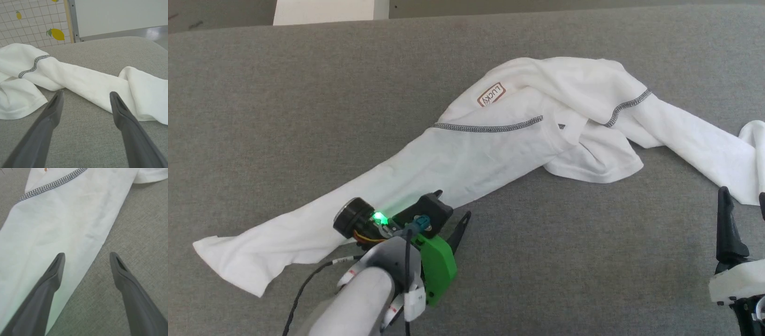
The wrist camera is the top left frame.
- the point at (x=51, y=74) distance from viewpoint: 22 centimeters
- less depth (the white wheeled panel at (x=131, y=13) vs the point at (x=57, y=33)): the point at (x=57, y=33)
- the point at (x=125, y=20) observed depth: 98 centimeters
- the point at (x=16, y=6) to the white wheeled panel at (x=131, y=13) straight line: 86 centimeters
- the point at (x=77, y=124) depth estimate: 17 centimeters
